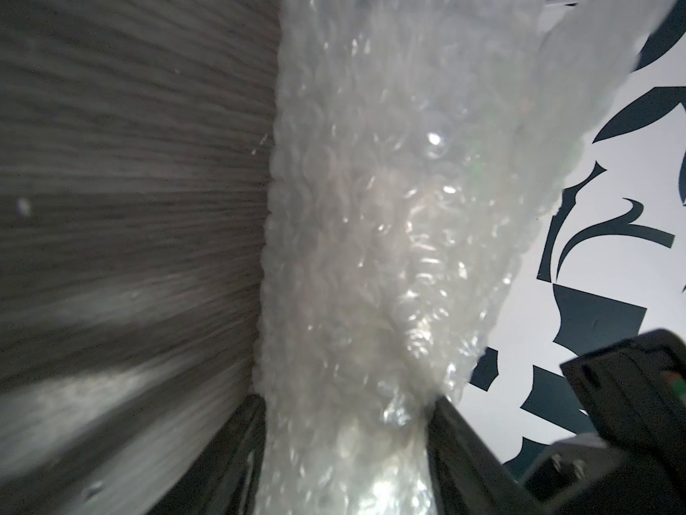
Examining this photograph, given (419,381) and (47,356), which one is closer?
(47,356)

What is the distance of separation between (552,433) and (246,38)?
0.79m

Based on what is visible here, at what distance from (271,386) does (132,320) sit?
1.81 inches

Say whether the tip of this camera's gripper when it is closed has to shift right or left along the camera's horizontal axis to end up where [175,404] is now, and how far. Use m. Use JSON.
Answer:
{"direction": "left", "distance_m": 0.049}

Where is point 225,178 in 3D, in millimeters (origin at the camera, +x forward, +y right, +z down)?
(82, -34, -21)

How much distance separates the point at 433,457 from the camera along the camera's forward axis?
0.293ft

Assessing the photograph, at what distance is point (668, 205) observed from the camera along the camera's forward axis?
1.552ft

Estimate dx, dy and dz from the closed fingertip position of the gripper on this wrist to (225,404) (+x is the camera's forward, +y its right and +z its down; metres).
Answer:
(0.011, -0.041, 0.003)

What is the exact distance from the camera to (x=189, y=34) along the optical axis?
2.55 inches

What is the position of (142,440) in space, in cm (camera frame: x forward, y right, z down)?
(8.2, -5.7, 4.9)

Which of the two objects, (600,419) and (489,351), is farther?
(489,351)

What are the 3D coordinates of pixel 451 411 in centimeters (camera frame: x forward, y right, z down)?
(8.5, 3.1, 4.2)

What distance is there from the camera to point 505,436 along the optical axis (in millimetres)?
648

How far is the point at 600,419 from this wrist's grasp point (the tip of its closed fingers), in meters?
0.09

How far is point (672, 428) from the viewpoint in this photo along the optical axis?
81mm

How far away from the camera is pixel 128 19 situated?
0.06 meters

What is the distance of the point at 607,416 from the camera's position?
0.10m

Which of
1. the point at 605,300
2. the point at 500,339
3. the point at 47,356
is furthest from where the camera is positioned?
the point at 500,339

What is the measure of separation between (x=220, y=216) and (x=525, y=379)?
0.72 meters

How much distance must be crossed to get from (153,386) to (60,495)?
0.03m

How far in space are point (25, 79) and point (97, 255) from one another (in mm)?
31

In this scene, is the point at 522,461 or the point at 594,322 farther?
the point at 522,461

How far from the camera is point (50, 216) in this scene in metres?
0.05

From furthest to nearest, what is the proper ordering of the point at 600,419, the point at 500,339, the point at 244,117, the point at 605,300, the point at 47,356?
the point at 500,339
the point at 605,300
the point at 600,419
the point at 244,117
the point at 47,356

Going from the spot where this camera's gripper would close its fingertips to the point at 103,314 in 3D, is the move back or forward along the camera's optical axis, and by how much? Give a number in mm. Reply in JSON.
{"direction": "back", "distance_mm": 31}

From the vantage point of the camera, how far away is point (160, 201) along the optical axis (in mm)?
69

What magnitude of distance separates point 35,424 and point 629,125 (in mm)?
726
